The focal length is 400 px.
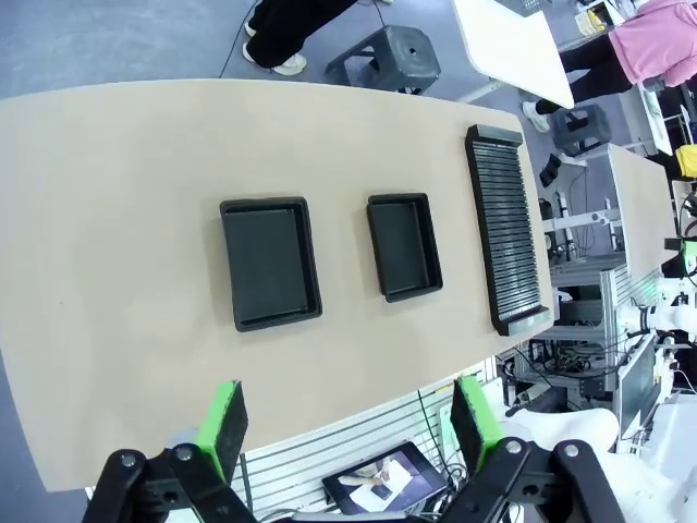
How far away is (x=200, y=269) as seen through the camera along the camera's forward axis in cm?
54.4

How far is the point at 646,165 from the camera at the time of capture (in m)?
1.686

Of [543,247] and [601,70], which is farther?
[601,70]

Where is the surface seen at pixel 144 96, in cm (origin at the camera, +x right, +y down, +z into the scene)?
(-31.7, -26.2, 50.9)

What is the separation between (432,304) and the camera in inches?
29.92

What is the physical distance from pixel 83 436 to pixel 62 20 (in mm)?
1628

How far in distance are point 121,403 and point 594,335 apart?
1931mm

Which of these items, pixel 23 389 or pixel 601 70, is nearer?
pixel 23 389

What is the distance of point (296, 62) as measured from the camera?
1564 millimetres

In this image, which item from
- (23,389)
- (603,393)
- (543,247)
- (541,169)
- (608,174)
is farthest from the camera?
(608,174)

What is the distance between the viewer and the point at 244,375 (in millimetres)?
564

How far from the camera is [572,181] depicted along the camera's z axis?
2.767 metres

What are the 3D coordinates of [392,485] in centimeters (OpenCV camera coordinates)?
(9.4, 47.6, 75.6)

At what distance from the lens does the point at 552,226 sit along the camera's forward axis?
172.1cm

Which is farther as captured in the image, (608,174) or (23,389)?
(608,174)

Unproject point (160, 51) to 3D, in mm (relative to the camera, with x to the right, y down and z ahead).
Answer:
(-769, -873, 1301)

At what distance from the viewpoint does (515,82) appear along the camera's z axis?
997mm

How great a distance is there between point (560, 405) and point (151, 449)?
103.18 inches

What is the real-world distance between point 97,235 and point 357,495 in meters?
0.690

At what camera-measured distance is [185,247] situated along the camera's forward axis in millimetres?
534

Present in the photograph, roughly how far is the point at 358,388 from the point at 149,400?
349 millimetres

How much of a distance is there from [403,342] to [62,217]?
24.04 inches

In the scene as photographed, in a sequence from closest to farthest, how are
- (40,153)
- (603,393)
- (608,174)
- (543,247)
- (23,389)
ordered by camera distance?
(23,389) → (40,153) → (543,247) → (603,393) → (608,174)
